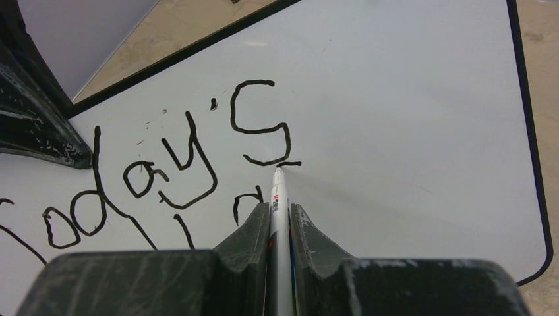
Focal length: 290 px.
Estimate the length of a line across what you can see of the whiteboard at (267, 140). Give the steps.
True size ≈ 28.2 cm
Edge pixels: (86, 140), (528, 140)
Apparent size = 528 − 86 = 442 px
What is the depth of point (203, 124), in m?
0.17
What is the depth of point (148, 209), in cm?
18.4
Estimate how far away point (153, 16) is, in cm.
62.3
